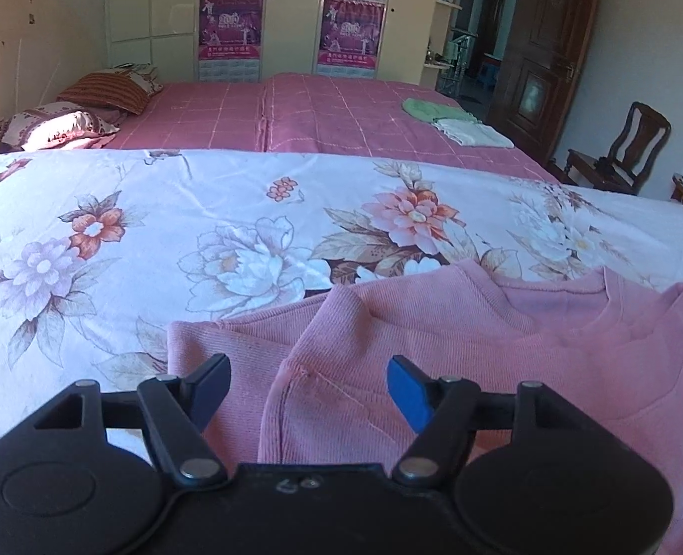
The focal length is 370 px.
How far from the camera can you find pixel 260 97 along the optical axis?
1457 mm

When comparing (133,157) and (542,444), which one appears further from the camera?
(133,157)

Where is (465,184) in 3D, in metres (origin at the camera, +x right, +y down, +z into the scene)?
(0.143, -0.106, 0.401)

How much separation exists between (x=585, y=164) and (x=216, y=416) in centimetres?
254.1

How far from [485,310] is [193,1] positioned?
2386 millimetres

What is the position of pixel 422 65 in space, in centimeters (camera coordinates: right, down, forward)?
(60.1, -149.2, 228.1)

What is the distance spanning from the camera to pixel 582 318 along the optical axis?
26.9 centimetres

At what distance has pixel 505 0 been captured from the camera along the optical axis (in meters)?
3.62

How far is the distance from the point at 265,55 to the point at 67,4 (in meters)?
1.27

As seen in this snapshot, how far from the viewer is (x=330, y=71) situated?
2167mm

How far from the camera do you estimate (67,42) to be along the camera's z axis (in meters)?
1.14

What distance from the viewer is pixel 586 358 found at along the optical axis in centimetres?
22.4

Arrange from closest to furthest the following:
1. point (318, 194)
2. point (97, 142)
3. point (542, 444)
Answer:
point (542, 444)
point (318, 194)
point (97, 142)

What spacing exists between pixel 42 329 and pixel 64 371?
0.04m

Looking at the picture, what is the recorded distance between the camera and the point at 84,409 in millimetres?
70

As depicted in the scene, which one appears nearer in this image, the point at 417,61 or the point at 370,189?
the point at 370,189

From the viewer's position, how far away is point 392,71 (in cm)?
225.5

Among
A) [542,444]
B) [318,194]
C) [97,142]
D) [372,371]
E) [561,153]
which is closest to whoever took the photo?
[542,444]

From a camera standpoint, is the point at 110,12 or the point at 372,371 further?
the point at 110,12

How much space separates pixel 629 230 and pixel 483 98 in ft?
13.77

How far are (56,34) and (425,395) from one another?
1937 mm

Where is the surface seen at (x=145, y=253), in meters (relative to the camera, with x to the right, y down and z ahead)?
(-0.146, -0.018, 0.251)

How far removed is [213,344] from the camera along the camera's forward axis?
0.643ft
